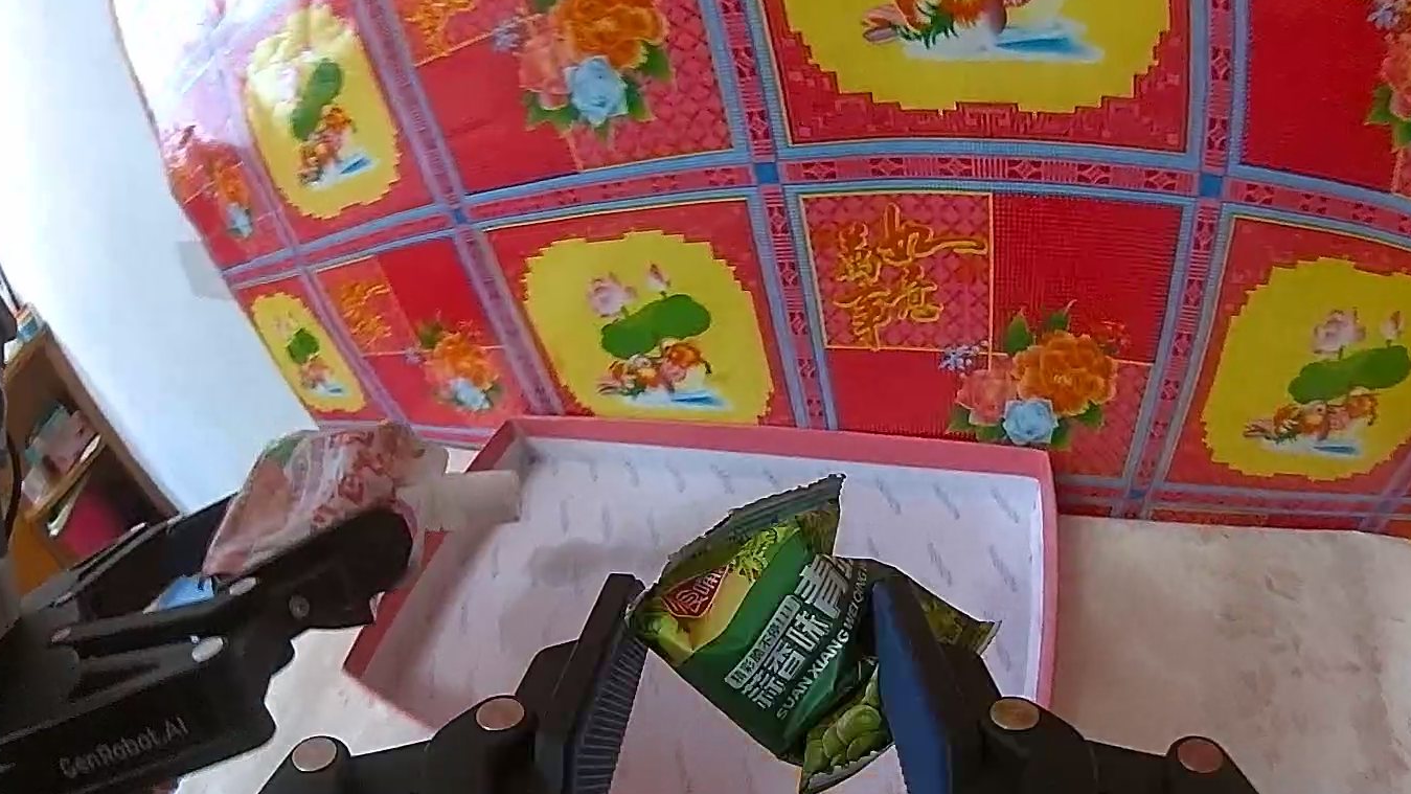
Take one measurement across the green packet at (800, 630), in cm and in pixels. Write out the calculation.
Physical span ≈ 3.9 cm
Endpoints: (723, 712), (869, 559)
Span in the image = √((869 − 723)² + (712 − 559)²) = 211 px
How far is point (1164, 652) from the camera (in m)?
0.205
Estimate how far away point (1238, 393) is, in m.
0.200
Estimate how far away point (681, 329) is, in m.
0.271
